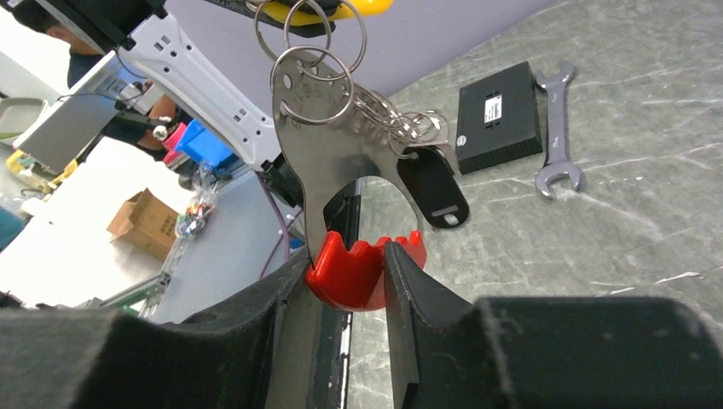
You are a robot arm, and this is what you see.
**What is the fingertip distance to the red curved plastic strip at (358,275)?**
I'd put it at 19 mm.

